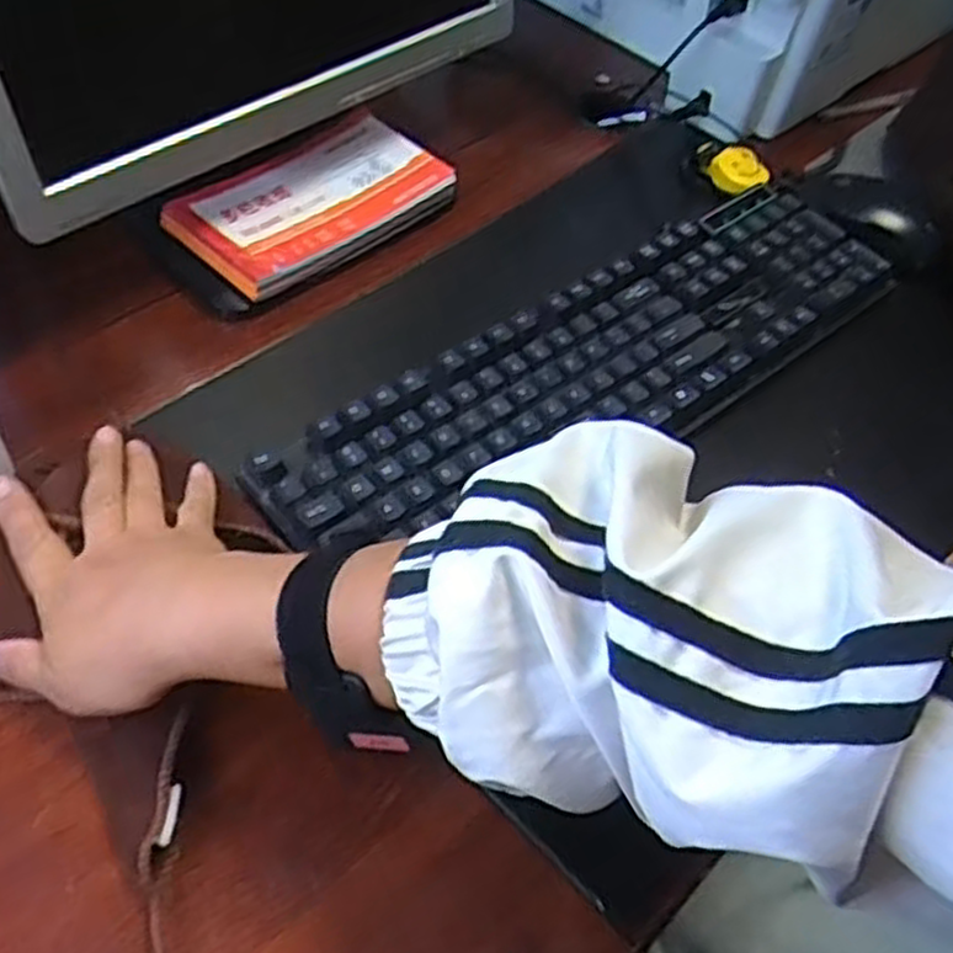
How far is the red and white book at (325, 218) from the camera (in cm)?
63.6
